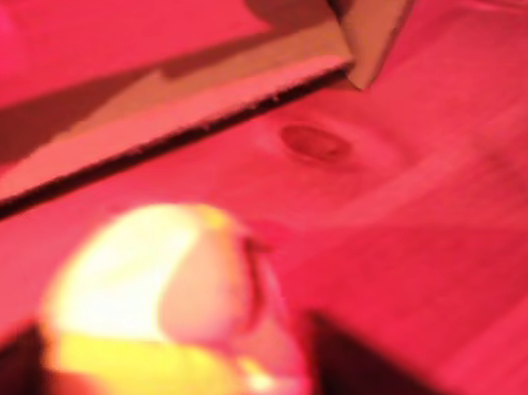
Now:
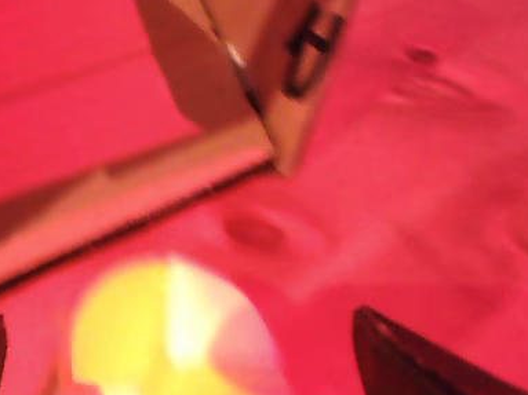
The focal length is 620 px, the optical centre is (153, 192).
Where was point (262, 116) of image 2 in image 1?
[341, 16]
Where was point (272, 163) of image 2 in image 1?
[346, 71]
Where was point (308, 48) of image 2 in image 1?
out of view
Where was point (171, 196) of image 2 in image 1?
[232, 102]
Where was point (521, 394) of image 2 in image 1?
on the gripper
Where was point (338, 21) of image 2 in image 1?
out of view
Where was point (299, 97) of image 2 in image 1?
out of view
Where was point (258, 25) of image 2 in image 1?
out of view
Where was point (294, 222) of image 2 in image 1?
[365, 139]
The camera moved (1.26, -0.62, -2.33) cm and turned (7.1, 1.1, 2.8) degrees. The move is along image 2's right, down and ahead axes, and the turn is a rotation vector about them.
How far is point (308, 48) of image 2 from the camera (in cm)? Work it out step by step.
Same point in image 1: out of view, so can't triangulate
Depth by eye ≈ 20.6 cm
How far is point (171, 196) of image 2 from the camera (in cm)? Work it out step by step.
Same point in image 1: (232, 102)
Lens distortion: small
Corrected for the turn = (232, 102) rotated by (-7.1, -1.1, -2.8) degrees = (217, 176)
Parallax in x = 217 − 171 = 46 px
Pixels from centre = 217 − 153 = 64 px
Depth = (focal length × move right − pixels from centre × move ahead) ÷ parallax = (620 × 1.26 − 64 × (-2.33)) ÷ 46 = (781.2 − (-149.12)) ÷ 46 = 930.32 ÷ 46 = 20.2 cm
